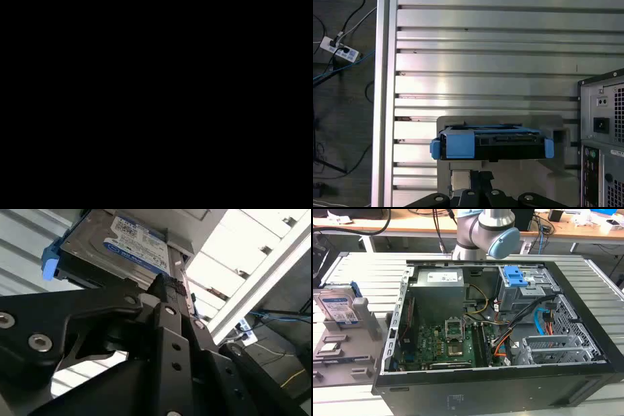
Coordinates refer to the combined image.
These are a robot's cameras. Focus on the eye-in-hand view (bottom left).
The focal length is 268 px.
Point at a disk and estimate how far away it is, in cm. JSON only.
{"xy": [130, 248], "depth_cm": 21.8}
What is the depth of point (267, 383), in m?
0.10
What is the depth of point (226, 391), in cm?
8.2
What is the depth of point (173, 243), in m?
0.28
